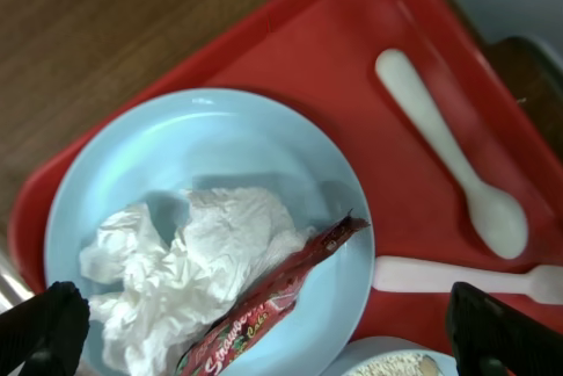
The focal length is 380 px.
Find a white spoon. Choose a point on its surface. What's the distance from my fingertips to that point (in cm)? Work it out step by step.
Where the fingertips would meet: pixel (263, 302), depth ≈ 9.5 cm
White spoon: pixel (496, 212), depth ≈ 23.4 cm
Ahead = object depth − fingertip depth = 23.4 − 9.5 = 13.9 cm
Right of the fingertips ≈ 14.5 cm
Down from the fingertips ≈ -0.6 cm
Total distance = √(ahead² + right² + down²) = √(13.9² + 14.5² + (-0.6)²) = 20.1 cm
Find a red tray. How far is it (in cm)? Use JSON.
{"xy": [365, 6], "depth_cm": 23.8}
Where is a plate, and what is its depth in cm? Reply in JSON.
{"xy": [205, 138], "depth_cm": 22.5}
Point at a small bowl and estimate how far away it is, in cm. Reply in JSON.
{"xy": [365, 351], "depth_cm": 21.3}
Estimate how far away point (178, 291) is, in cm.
19.1
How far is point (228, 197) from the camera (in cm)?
20.4
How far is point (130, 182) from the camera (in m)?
0.223
